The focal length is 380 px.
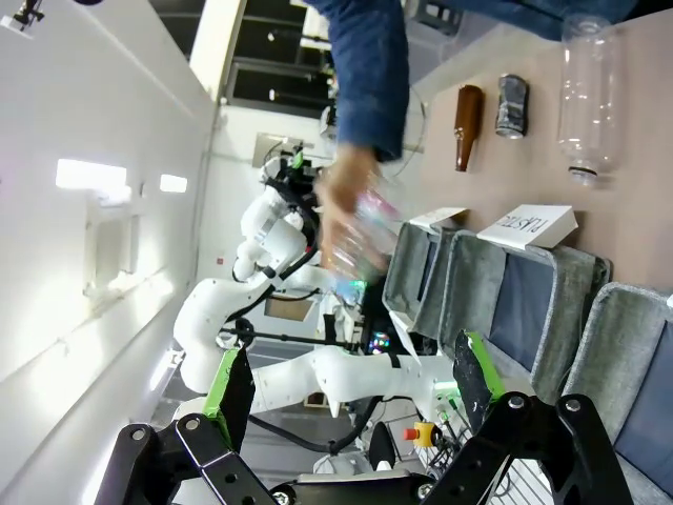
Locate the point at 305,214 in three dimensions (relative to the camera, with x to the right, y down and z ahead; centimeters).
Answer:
(-7.6, -11.3, 93.2)

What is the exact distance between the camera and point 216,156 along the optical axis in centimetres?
574.9

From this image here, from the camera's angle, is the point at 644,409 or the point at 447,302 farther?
the point at 447,302

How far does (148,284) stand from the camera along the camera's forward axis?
145.92 inches

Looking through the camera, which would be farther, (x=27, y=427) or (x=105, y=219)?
(x=105, y=219)

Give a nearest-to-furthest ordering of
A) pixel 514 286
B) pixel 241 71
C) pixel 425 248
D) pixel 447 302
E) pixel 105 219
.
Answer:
pixel 514 286, pixel 447 302, pixel 425 248, pixel 105 219, pixel 241 71

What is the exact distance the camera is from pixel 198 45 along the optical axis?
208.69 inches

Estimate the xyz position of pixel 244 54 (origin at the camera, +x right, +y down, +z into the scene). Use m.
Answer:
(-1.531, -3.419, 5.627)

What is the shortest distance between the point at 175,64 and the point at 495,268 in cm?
414.8

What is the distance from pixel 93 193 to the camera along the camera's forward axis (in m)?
2.40

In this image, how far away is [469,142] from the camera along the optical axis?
0.77 meters

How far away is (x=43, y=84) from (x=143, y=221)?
2.05 meters

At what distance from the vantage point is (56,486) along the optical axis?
1.73 metres

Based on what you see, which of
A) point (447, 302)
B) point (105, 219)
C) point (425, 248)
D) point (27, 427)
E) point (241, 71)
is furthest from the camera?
point (241, 71)

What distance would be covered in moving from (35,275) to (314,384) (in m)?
1.94

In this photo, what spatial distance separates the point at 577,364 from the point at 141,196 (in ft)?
12.34

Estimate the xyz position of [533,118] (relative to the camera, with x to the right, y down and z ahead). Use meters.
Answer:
(0.343, -0.247, 0.577)

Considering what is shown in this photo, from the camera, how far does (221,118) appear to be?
18.699 feet

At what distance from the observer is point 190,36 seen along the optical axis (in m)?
5.15

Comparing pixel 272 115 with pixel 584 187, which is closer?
pixel 584 187

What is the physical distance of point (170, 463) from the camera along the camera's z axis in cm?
9.8

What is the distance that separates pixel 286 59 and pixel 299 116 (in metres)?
1.03

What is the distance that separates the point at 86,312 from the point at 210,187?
3.69 metres
